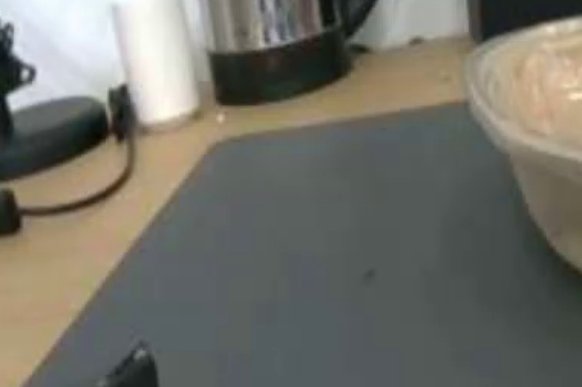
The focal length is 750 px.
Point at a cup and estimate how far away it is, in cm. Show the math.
Location: (152, 29)
Opposite edges: (122, 63), (190, 50)
Span in the image = √((190 - 122)² + (63 - 50)²) = 69 px
Actual span ≈ 6.6 cm
Depth = focal length · actual span / span in the image = 750 · 6.6 / 69 = 71.7 cm
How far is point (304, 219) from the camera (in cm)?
48.7
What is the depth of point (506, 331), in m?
0.340
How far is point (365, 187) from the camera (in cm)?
51.4
